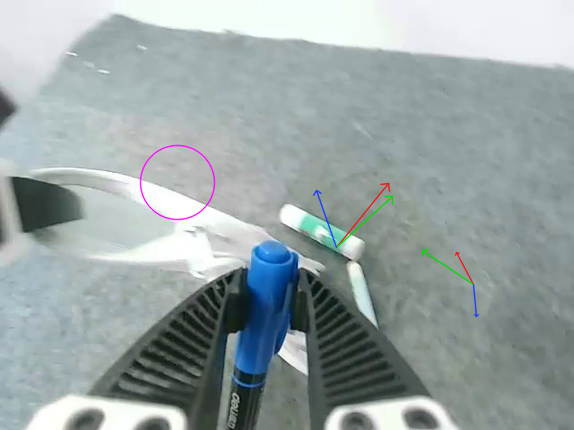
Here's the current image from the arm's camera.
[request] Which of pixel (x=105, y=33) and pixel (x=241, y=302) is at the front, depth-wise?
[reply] pixel (x=241, y=302)
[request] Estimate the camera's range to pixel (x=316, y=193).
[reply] 42.3 centimeters
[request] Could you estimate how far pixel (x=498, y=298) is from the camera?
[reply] 32.4 centimeters
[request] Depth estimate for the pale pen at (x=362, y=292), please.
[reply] 34.9 centimeters
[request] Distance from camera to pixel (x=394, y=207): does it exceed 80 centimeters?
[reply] no
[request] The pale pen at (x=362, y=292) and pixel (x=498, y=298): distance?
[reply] 10.7 centimeters
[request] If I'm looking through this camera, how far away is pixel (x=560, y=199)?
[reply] 35.5 centimeters
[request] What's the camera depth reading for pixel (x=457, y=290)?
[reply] 33.5 centimeters
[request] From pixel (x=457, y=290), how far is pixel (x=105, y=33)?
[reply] 67.8 centimeters
